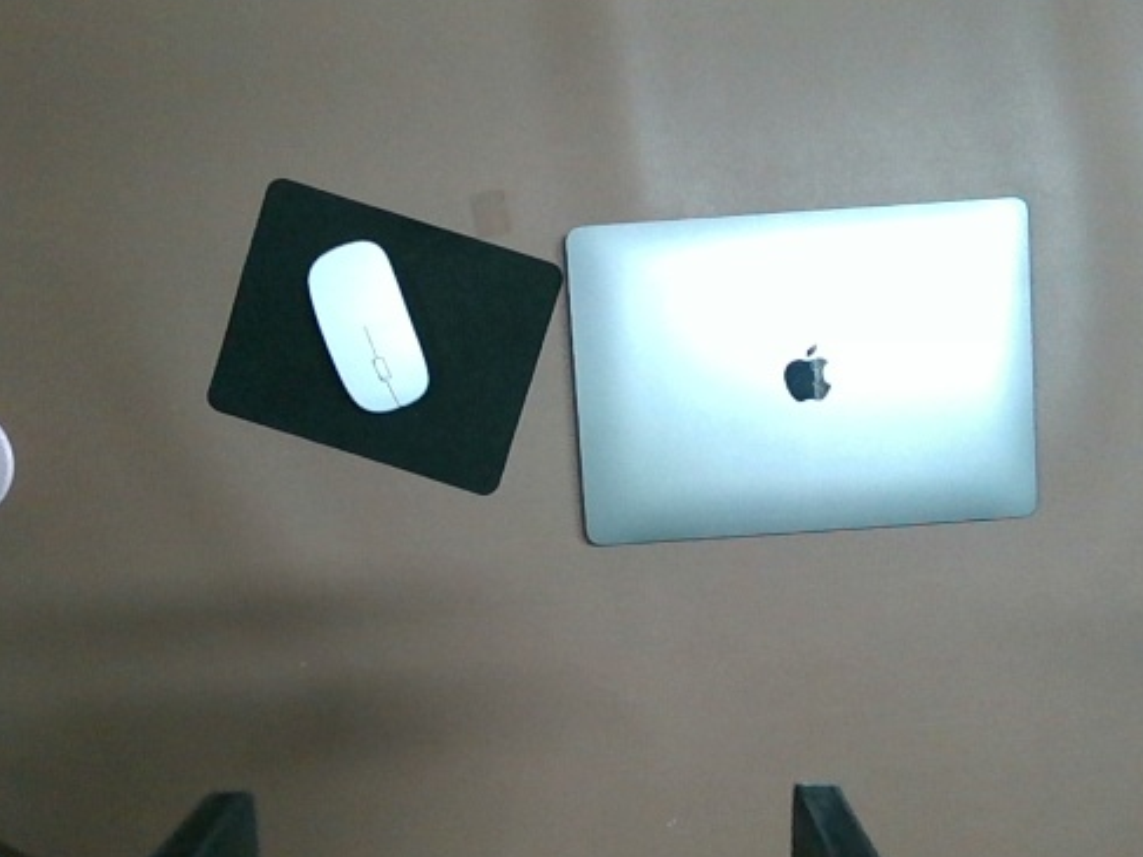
**Question:** Would a left-to-right scan of this photo reach the dark apple logo before the white mouse?
**Answer:** no

**Question:** If this image were shown on a transparent display and viewed from its front, is the dark apple logo to the left or right of the white mouse?
**Answer:** right

